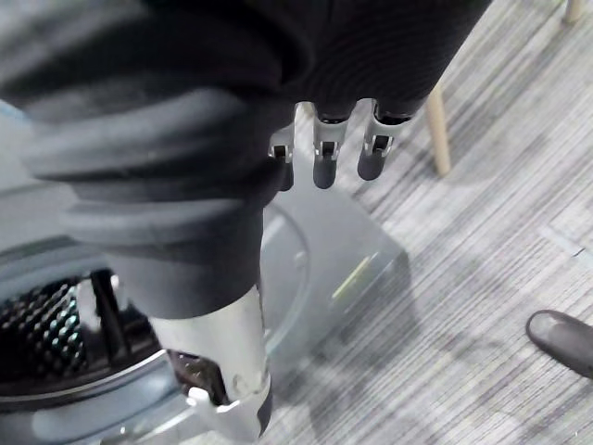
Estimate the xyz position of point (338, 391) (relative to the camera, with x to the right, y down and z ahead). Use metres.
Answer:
(0.104, 0.334, 0.590)

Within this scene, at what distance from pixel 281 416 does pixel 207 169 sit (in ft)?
2.434

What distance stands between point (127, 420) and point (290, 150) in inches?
17.80

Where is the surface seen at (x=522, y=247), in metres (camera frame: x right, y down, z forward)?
(0.403, 0.025, 0.485)

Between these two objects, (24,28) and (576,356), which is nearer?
(24,28)

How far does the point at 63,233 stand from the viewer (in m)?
0.164

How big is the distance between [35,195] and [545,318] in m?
0.642

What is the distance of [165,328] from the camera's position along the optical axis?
0.056 meters

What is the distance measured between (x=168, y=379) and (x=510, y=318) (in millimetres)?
556

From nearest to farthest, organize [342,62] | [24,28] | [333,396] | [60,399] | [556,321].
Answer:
[24,28], [342,62], [60,399], [556,321], [333,396]

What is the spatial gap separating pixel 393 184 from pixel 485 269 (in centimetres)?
24.5

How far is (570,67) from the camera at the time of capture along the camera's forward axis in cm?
49.8

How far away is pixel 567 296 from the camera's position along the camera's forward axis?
0.440m

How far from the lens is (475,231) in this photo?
526mm

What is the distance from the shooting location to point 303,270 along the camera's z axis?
37.3 centimetres

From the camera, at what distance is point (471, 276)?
1.684 ft

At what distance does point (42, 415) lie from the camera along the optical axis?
323mm

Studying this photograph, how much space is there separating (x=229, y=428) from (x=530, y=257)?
0.591 m

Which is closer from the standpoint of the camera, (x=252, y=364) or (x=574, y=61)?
(x=252, y=364)

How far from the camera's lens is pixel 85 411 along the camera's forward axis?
1.166ft

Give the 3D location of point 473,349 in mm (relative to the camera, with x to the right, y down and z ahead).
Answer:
(321, 204, 487)

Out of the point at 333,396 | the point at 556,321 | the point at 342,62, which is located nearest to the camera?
the point at 342,62
